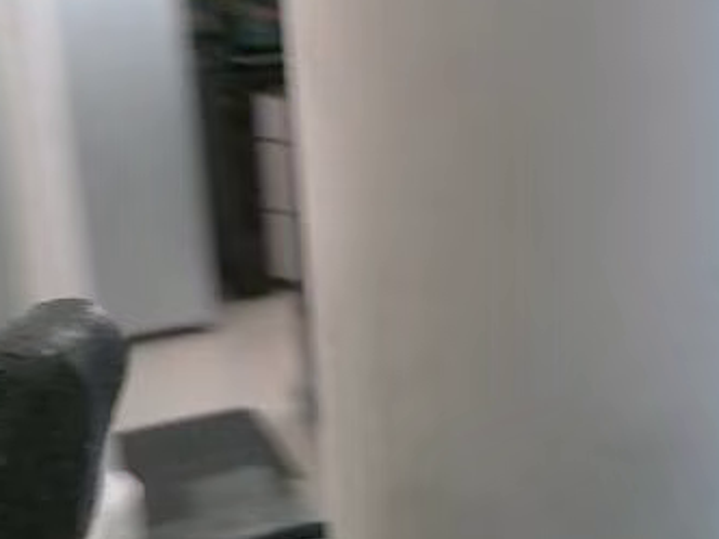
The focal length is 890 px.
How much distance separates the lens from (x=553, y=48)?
0.053 m

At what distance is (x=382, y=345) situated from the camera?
61 mm

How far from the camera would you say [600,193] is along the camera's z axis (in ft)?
0.180

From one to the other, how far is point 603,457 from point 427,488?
12mm

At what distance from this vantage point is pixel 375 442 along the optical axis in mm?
64

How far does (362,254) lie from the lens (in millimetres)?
60

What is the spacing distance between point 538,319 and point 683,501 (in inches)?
0.63

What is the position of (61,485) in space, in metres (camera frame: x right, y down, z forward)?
(-0.026, 0.019, 0.078)

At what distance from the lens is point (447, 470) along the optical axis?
6.2cm

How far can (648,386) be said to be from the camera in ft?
0.191

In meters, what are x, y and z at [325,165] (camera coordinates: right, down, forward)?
(-0.002, -0.007, 0.061)

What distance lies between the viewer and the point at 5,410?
2.86 inches

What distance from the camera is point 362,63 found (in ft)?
0.188

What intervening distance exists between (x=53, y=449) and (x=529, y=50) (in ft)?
0.173

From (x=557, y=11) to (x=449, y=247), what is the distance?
1.6 cm

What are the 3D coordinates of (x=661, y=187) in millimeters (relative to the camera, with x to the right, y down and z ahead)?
(18, -5, 55)
